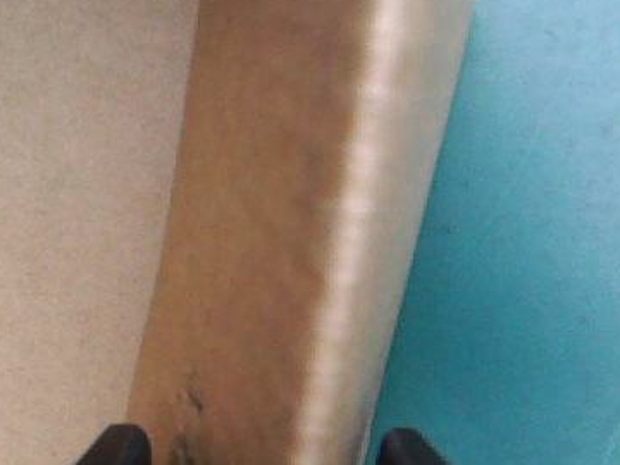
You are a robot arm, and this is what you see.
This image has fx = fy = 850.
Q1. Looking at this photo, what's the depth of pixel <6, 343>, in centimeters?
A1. Roughly 19.1 centimeters from the viewpoint.

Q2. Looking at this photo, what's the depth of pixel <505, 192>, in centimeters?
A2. Roughly 17.3 centimeters from the viewpoint.

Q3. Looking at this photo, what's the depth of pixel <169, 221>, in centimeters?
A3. Roughly 17.3 centimeters from the viewpoint.

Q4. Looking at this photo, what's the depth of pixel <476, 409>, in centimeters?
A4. Roughly 18.0 centimeters from the viewpoint.

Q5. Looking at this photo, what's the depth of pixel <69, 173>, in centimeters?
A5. Roughly 18.4 centimeters from the viewpoint.

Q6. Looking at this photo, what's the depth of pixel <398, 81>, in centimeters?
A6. Roughly 9.3 centimeters from the viewpoint.

